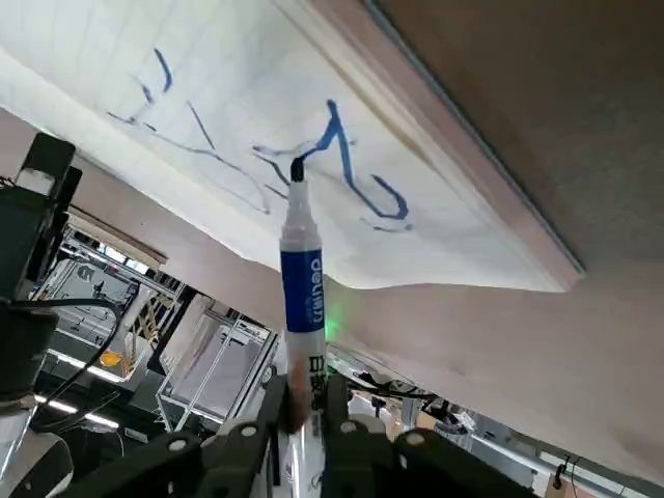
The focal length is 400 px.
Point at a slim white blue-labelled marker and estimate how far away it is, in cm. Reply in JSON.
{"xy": [301, 241], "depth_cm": 12.2}
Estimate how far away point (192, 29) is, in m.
0.097
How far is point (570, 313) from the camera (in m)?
0.170
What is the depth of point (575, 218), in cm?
11.1
